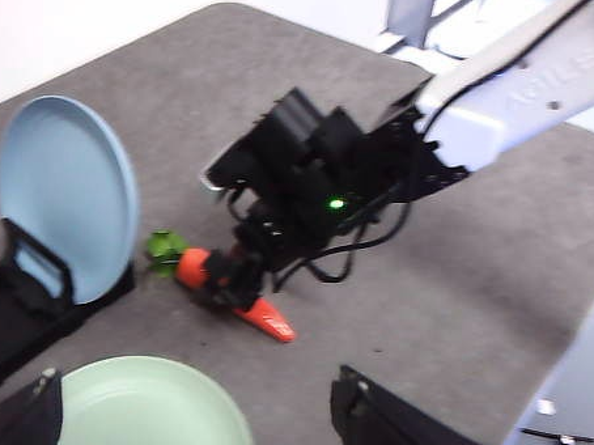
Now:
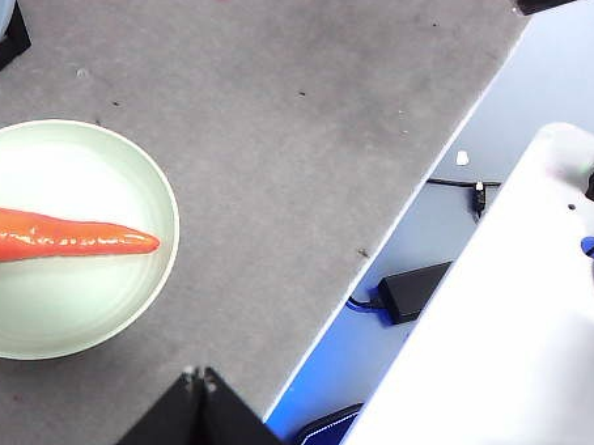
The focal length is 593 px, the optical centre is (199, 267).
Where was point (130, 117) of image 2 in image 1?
[215, 357]
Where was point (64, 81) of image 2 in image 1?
[160, 321]
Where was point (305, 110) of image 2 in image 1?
[380, 366]
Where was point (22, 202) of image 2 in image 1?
[109, 430]
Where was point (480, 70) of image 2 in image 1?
[552, 343]
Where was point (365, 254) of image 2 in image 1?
out of view
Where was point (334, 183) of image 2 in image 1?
hidden
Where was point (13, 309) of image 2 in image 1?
out of view
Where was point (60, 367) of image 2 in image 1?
out of view
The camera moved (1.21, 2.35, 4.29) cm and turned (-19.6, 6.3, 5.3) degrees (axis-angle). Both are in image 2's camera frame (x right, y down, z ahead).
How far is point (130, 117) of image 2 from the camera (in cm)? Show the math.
Match in image 1: (215, 357)
Lens distortion: small
With the camera's turn undone = (215, 357) rotated by (19.6, -6.3, -5.3) degrees = (148, 153)
Disparity in y = 153 - 117 = 36 px
Pixels from centre = 153 - 267 = -114 px
Depth = (focal length · move down - pixels from centre · move ahead) / disparity = (593 · 2.35 - (-114) · 4.29) / 36 = (1393.55 - (-489.06)) / 36 = 1882.61 / 36 = 52.3 cm
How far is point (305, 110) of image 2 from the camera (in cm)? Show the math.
Match in image 1: (380, 366)
Lens distortion: small
With the camera's turn undone = (380, 366) rotated by (19.6, -6.3, -5.3) degrees = (310, 147)
Disparity in y = 147 - 110 = 37 px
Pixels from centre = 147 - 267 = -120 px
Depth = (focal length · move down - pixels from centre · move ahead) / disparity = (593 · 2.35 - (-120) · 4.29) / 37 = (1393.55 - (-514.8)) / 37 = 1908.35 / 37 = 51.6 cm
